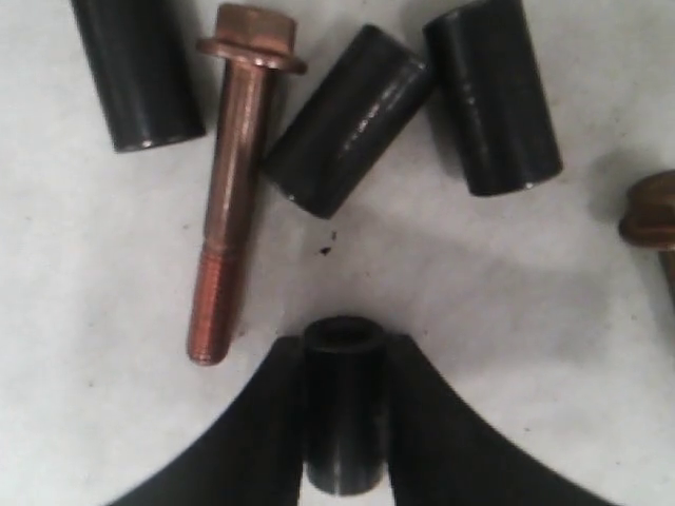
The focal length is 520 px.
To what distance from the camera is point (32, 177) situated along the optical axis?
11.6 cm

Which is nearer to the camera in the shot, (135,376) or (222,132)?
(222,132)

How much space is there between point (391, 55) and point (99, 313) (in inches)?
3.50

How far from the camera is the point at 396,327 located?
4.81 inches

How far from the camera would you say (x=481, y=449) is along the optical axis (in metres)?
0.07

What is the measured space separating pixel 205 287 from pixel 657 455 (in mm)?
116

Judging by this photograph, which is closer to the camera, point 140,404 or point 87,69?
point 87,69

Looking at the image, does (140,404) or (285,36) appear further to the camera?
(140,404)

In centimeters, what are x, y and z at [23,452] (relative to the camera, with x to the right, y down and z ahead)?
(-8.1, 5.7, 13.5)

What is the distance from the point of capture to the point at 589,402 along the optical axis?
12.5 cm

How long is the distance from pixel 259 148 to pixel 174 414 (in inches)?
2.86

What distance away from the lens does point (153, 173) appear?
0.376ft

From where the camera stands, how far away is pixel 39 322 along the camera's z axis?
125mm

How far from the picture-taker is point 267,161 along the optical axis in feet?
0.34

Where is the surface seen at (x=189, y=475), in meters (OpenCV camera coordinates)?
(-0.019, 0.031, 0.067)

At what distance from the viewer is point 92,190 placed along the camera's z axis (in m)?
0.12

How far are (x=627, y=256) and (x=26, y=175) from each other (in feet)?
0.44

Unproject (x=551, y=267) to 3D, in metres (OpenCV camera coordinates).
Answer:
(0.048, 0.008, 0.117)

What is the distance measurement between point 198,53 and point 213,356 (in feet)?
0.21

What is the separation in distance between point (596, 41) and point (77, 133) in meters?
0.11

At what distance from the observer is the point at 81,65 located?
10.9 centimetres
